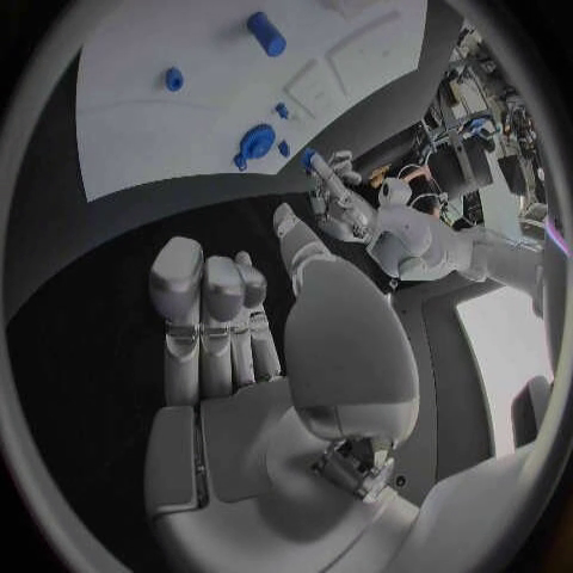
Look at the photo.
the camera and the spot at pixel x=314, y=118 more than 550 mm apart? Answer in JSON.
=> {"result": false}
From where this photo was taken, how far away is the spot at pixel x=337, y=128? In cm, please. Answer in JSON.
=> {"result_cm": 31.2}
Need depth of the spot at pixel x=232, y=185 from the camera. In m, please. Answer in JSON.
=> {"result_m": 0.337}
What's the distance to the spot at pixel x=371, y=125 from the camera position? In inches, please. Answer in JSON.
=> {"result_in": 13.8}
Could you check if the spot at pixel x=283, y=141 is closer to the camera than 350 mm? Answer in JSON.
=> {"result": true}
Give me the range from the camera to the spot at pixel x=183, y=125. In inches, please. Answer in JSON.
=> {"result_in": 4.9}
